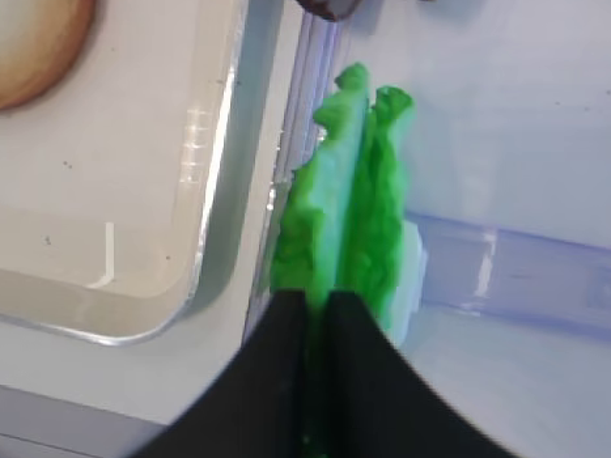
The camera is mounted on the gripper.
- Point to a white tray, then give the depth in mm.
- (216, 158), 233mm
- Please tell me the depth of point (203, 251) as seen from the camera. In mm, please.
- Approx. 236mm
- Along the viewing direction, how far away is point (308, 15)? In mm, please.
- Approx. 233mm
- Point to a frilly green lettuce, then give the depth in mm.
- (355, 191), 148mm
